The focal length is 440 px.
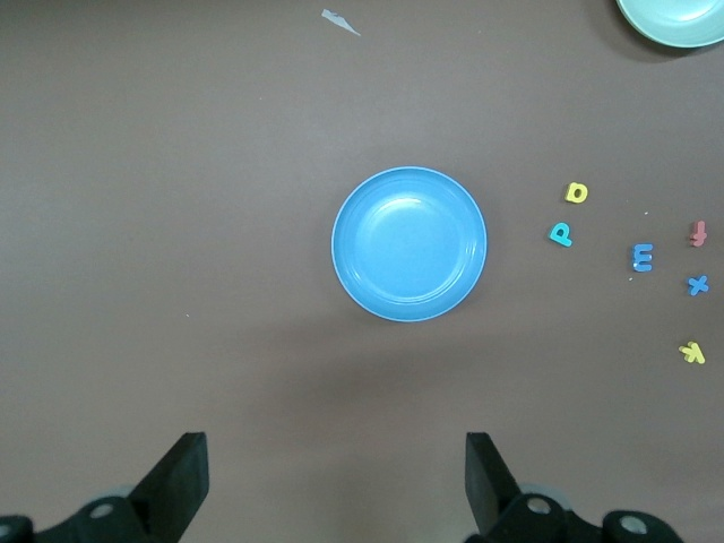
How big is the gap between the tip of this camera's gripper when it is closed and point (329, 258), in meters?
0.43

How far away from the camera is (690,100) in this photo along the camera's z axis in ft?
1.82

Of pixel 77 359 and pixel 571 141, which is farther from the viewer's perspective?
pixel 77 359

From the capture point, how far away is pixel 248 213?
22.69 inches

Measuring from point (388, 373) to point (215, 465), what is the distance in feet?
0.93

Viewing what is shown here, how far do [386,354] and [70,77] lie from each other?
544mm

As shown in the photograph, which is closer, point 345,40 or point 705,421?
point 345,40

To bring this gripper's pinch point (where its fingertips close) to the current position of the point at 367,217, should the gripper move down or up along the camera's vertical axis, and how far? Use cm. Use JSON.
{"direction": "up", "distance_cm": 13.8}

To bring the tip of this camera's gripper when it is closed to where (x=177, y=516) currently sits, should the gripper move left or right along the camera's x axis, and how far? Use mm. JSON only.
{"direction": "left", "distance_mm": 45}

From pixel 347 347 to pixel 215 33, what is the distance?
0.44m

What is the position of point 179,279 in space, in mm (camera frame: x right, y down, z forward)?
(-251, 5, 590)

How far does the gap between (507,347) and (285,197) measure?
0.36 metres

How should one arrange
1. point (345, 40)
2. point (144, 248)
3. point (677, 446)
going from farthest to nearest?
point (677, 446) > point (144, 248) > point (345, 40)

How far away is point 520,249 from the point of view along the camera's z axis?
22.95 inches

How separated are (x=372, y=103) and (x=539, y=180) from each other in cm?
23.7

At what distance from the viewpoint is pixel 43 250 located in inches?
23.01

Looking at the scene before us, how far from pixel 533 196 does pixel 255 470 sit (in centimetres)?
54.3

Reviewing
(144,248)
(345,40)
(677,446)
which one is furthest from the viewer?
(677,446)

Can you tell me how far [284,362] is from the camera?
1.988ft

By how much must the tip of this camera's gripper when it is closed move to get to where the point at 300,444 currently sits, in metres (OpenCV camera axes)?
(-0.083, 0.177, 0.459)

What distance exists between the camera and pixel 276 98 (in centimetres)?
55.6

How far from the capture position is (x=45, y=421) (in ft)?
2.03

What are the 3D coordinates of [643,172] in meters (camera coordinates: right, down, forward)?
(0.363, -0.136, 0.569)

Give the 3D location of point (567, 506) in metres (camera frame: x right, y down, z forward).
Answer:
(0.296, 0.337, 0.637)

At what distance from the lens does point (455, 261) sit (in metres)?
0.57

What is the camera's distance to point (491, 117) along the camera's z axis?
0.56 metres
